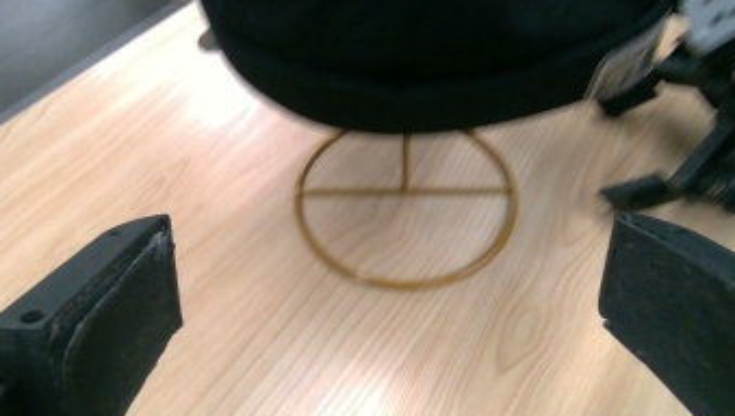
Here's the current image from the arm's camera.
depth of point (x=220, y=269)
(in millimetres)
312 mm
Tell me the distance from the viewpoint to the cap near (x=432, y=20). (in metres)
0.158 m
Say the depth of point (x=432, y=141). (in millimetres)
371 mm
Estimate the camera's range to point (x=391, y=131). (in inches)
7.3 in
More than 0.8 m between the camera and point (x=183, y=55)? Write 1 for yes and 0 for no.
0
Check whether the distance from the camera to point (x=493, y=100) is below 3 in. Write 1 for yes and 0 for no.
0
